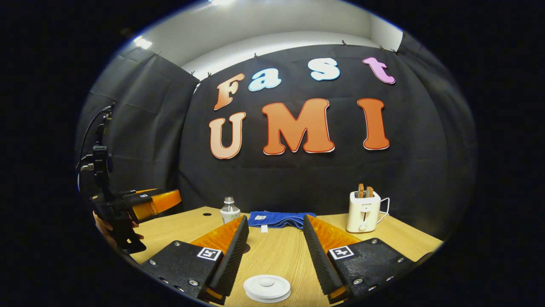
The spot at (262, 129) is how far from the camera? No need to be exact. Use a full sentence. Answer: The distance from the camera to the spot at (262, 129) is 72 cm.
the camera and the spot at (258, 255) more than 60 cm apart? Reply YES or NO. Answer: NO
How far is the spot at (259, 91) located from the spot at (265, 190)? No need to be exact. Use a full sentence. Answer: distance from the spot at (259, 91) to the spot at (265, 190) is roughly 68 cm
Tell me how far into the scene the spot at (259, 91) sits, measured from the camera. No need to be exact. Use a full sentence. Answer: The z-distance from the camera to the spot at (259, 91) is 76 cm.
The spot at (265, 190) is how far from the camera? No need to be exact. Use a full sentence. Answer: Relative to the camera, the spot at (265, 190) sits at a depth of 72 cm.
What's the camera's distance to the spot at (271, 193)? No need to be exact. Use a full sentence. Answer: Along the camera's viewing axis, the spot at (271, 193) is 71 cm out.
